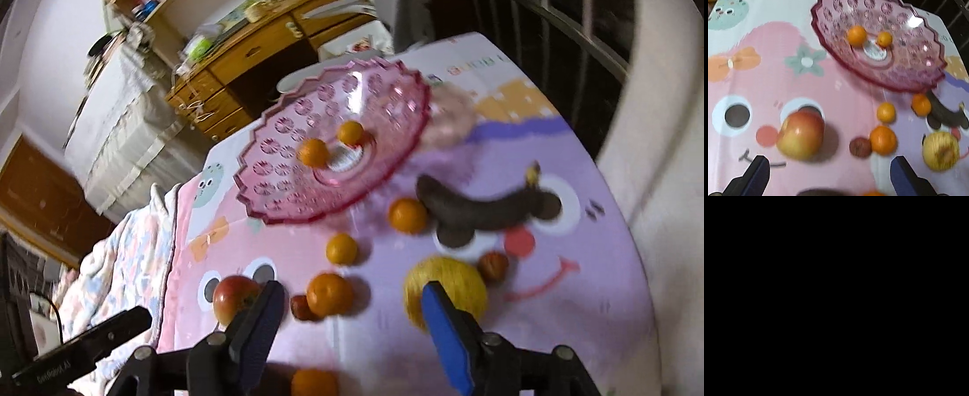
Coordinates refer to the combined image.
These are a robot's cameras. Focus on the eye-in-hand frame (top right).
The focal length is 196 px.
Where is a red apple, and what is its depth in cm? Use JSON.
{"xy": [801, 135], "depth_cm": 22.6}
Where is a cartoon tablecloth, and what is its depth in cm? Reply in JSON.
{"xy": [772, 71], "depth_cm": 32.2}
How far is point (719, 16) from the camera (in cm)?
35.1
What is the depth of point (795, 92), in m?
0.316
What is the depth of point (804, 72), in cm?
33.4
